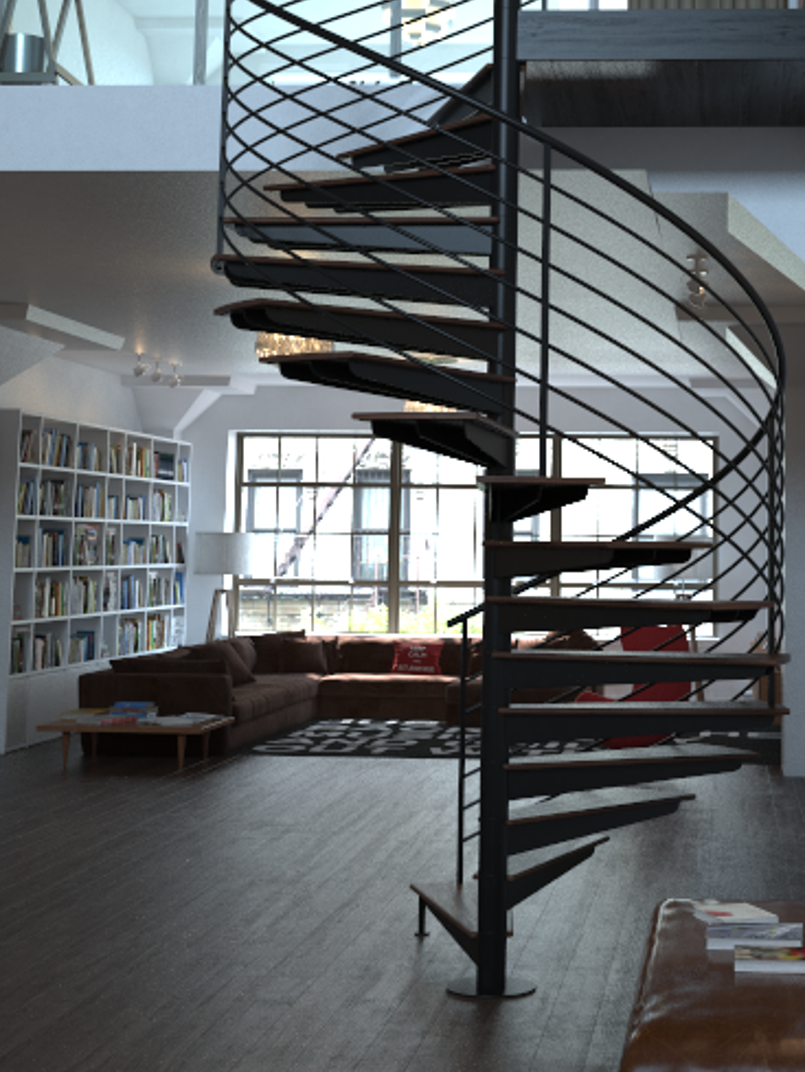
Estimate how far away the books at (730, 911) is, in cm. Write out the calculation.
Edges: (694, 915), (777, 915)
Physical size ≈ 22.8 cm
Size in the image = 777 − 694 = 83 px
Focal length ≈ 1950 px
Distance from the camera = focal length × physical size / size in the image = 1950 × 22.8 / 83 = 535.7 cm
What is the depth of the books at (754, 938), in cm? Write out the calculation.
Edges: (705, 937), (803, 933)
Physical size ≈ 25.2 cm
Size in the image = √((803 − 705)² + (937 − 933)²) = 98 px
Distance from the camera = focal length × physical size / size in the image = 1950 × 25.2 / 98 = 501.4 cm
